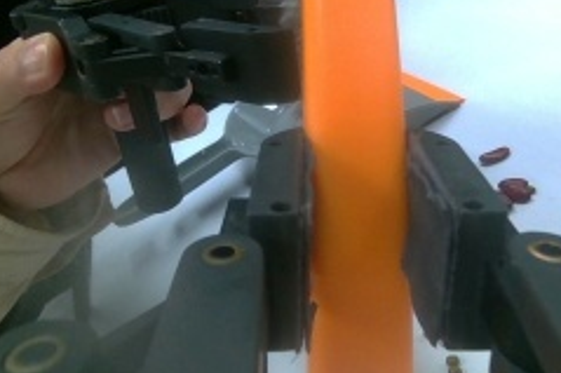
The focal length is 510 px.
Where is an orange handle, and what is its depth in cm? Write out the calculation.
Pixel: (353, 99)
Edges: (311, 141), (405, 139)
Apparent size = √((405 - 311)² + (141 - 139)²) = 94 px
Real size ≈ 1.7 cm
Depth = focal length · real size / apparent size = 510 · 1.7 / 94 = 9.2 cm
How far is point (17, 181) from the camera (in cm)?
23.1
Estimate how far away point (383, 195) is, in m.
0.092
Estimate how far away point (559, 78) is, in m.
0.324
